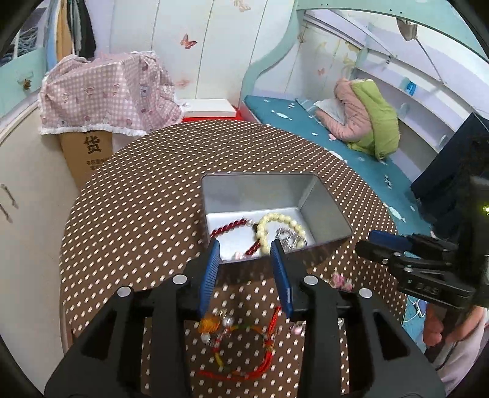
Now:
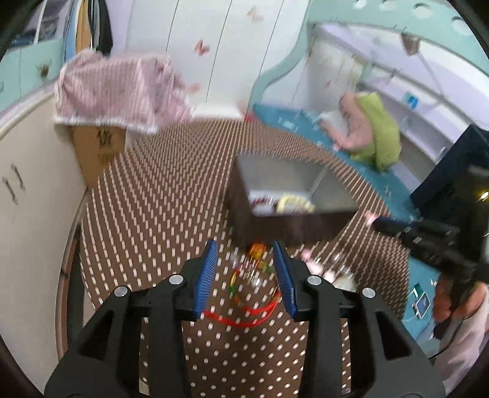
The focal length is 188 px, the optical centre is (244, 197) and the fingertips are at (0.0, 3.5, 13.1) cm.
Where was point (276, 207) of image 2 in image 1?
[256, 229]
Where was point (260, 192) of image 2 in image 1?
[238, 214]
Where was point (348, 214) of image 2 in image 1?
[342, 240]
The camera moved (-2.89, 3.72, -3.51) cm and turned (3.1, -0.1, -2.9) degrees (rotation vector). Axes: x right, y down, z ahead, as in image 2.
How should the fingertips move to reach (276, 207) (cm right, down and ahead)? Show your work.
In image 1: (256, 229)
Lens distortion: small
Corrected for the turn = (256, 229) rotated by (-3.1, 0.1, 2.9) degrees = (255, 240)
Parallax in y = 240 - 207 = 33 px
Pixels from centre = 240 - 197 = 43 px
Depth = (focal length * move down - pixels from centre * move ahead) / parallax = (188 * 3.72 - 43 * (-3.51)) / 33 = (699.36 - (-150.93)) / 33 = 850.29 / 33 = 25.8 cm
Right of the camera = (x - centre x) * depth / focal length = (276 - 244) * 25.8 / 188 = 4.4 cm
Down from the camera = (y - centre y) * depth / focal length = (207 - 197) * 25.8 / 188 = 1.4 cm
Offset = (right, down, depth) - fingertips = (4.4, 1.4, 25.8) - (0.0, 3.5, 13.1) = (4.4, -2.1, 12.7) cm
Would the fingertips close on that exact spot? no
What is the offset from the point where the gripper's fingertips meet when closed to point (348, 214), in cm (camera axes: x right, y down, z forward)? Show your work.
In image 1: (342, 240)
Lens distortion: too large to triangulate
Estimated depth: about 19.5 cm
Right of the camera: about 12.1 cm
Down from the camera: about 2.0 cm
Offset = (right, down, depth) - fingertips = (12.1, 2.0, 19.5) - (0.0, 3.5, 13.1) = (12.1, -1.5, 6.4) cm
Would the fingertips close on that exact spot? no
